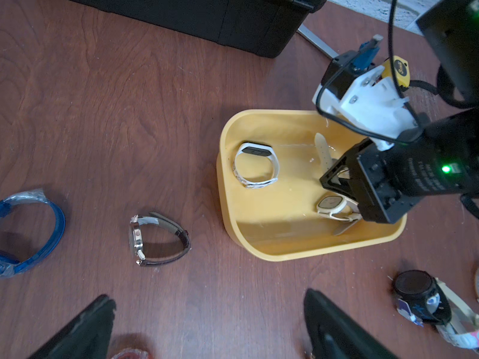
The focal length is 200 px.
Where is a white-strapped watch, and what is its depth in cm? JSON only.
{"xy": [248, 147], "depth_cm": 28.6}
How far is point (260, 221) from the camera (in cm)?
27.6
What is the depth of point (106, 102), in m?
0.268
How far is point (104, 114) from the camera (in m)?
0.263
